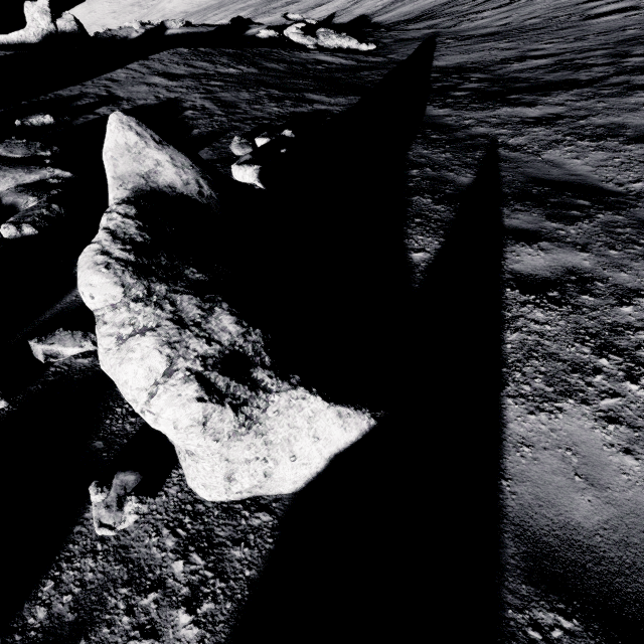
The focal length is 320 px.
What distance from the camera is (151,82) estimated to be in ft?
37.3

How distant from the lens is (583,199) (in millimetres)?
5168

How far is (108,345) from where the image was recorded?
82.5 inches

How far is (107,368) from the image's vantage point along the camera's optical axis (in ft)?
7.25

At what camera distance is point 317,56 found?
48.8ft

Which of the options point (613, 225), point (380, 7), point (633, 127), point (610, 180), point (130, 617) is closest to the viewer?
point (130, 617)

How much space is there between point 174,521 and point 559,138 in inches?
359

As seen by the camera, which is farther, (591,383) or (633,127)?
(633,127)

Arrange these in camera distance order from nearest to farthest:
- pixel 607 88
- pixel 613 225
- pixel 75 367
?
pixel 75 367
pixel 613 225
pixel 607 88

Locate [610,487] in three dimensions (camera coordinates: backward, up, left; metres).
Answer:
(-2.55, -1.31, -2.29)

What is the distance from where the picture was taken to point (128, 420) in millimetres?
3074

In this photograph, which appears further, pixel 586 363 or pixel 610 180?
pixel 610 180

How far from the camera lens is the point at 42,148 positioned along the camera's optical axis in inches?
261

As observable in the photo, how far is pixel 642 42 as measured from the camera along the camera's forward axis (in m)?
9.51

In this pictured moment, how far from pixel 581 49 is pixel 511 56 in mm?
2009

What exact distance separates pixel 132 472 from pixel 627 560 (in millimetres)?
3800

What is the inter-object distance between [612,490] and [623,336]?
1.70 m

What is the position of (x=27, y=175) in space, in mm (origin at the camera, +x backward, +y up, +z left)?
(-5926, 2694, 5417)

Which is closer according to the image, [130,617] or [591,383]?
[130,617]

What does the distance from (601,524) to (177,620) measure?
312 cm

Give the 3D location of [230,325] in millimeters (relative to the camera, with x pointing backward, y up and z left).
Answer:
(-2340, -26, 662)

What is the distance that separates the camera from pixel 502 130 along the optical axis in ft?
24.1

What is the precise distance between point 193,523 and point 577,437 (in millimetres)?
3297
